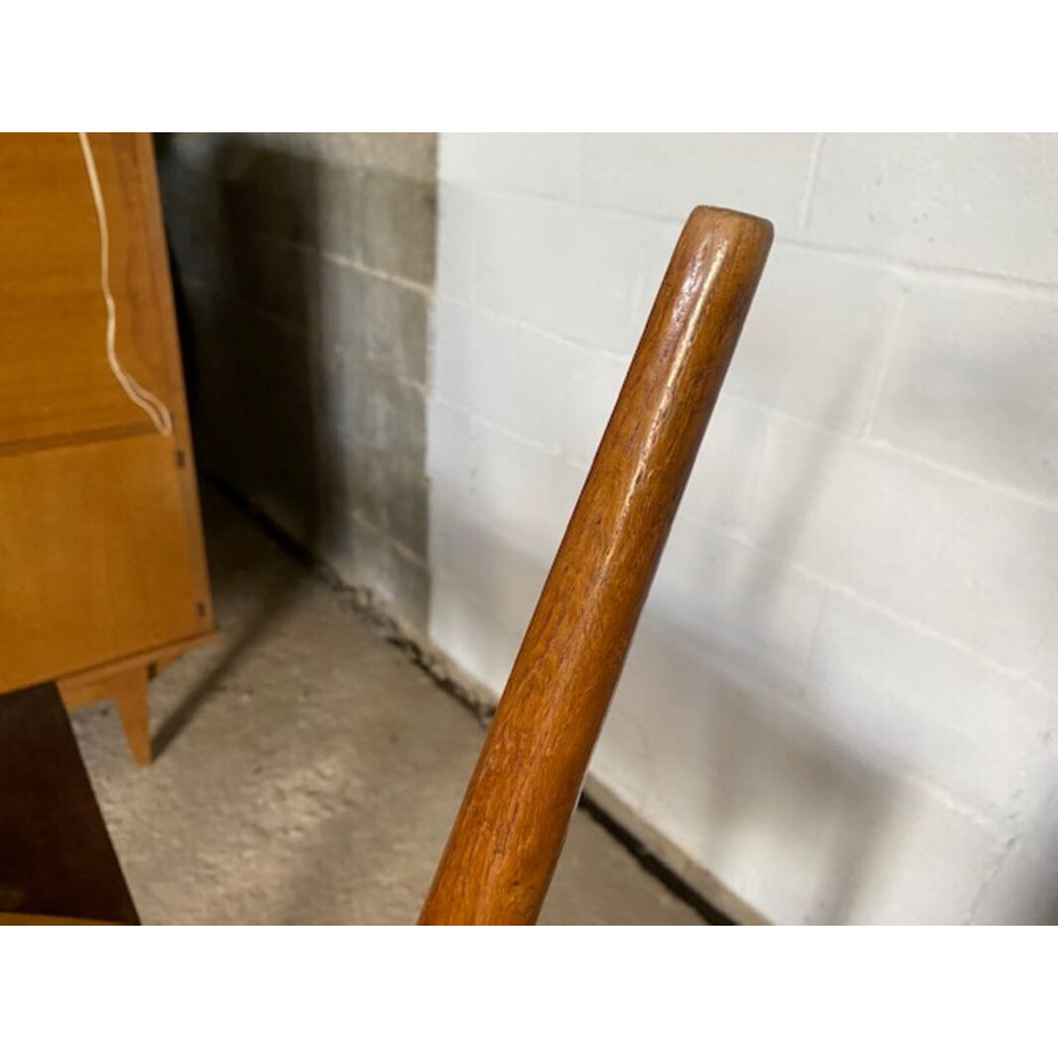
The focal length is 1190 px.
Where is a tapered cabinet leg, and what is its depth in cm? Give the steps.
Location: (122, 697)
Endpoints: (74, 676), (150, 732)
Size in pixels = √((150 - 74)² + (732 - 676)²) = 94 px
Actual size ≈ 13.0 cm
Depth = focal length × actual size / size in pixels = 1190 × 13.0 / 94 = 164.6 cm
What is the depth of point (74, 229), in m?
1.387
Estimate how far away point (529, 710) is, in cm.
81.6
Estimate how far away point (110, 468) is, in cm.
150.9
